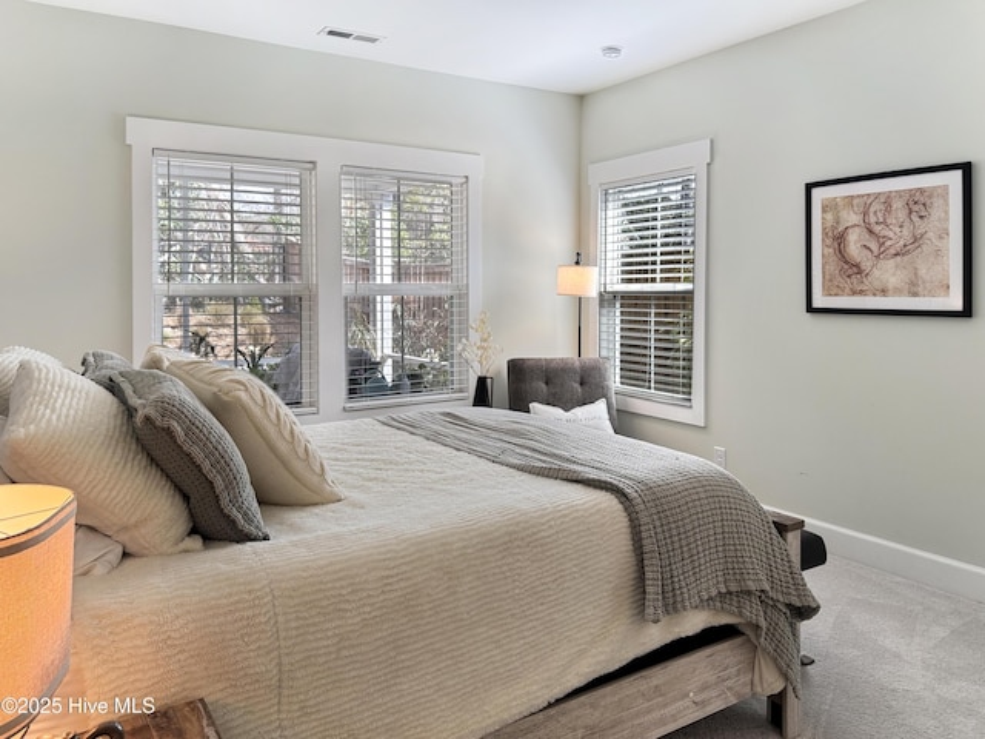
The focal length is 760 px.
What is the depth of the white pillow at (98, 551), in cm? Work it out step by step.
Edge pixels: (83, 526), (83, 576)
Actual size: about 9.5 cm
Size in the image = 576 - 526 = 50 px
Distance from the camera = focal length * actual size / size in the image = 760 * 9.5 / 50 = 144.4 cm
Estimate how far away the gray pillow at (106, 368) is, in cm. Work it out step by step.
Edge pixels: (80, 361), (133, 367)
Actual size: about 14.6 cm
Size in the image = sqrt((133 - 80)^2 + (367 - 361)^2) = 53 px
Distance from the camera = focal length * actual size / size in the image = 760 * 14.6 / 53 = 209.4 cm
